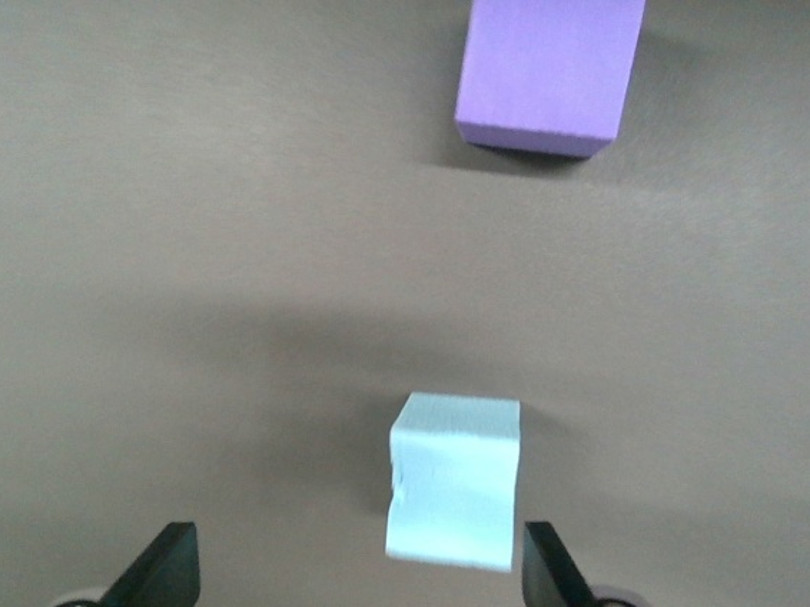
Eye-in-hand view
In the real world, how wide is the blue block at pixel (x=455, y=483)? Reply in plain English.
I'd estimate 5.4 cm.
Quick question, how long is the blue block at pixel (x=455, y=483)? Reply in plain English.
It's 8.4 cm long.
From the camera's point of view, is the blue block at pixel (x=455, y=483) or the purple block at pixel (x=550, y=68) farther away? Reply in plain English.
The farther one is the blue block.
